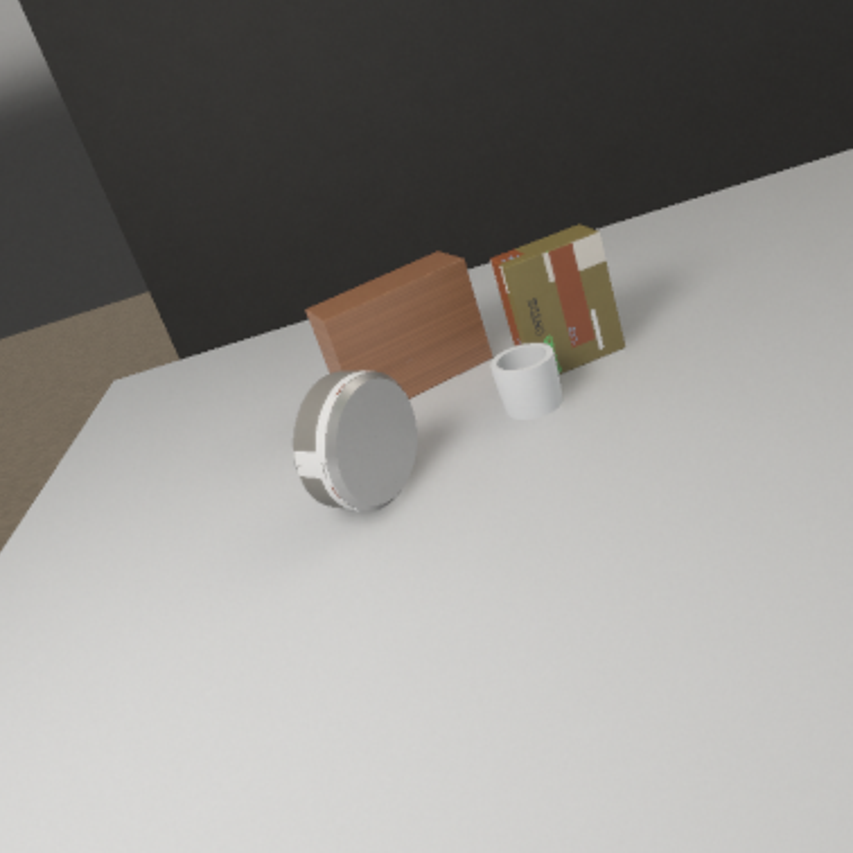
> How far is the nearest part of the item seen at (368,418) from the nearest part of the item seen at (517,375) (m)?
Approx. 0.06 meters
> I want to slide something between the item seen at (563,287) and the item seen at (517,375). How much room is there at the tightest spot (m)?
Approx. 0.01 meters
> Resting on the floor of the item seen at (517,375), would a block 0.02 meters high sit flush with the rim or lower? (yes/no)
Yes
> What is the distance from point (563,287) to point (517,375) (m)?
Approx. 0.08 meters
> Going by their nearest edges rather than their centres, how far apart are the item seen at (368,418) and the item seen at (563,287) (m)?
Approx. 0.11 meters
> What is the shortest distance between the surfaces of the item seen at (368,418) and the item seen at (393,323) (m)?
Approx. 0.07 meters
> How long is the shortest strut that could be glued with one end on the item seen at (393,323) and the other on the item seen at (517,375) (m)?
Approx. 0.07 meters
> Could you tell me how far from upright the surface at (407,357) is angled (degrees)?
Approx. 0°
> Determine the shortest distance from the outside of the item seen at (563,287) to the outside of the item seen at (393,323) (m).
Approx. 0.04 meters
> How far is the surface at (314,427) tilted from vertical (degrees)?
Approx. 43°
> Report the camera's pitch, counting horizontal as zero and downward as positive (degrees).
Approx. 26°
